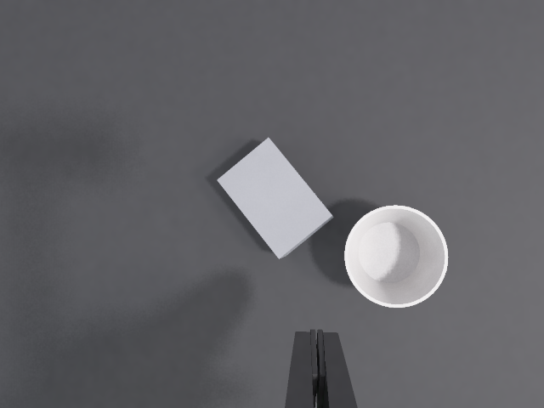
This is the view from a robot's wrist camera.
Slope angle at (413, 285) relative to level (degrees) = 80
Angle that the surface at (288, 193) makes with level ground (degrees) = 0
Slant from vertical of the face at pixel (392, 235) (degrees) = 90
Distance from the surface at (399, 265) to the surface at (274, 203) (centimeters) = 7.4
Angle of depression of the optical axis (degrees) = 80
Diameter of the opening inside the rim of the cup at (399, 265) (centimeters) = 4.3
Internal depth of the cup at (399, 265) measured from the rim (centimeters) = 3.4
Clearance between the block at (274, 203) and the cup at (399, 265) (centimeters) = 1.3
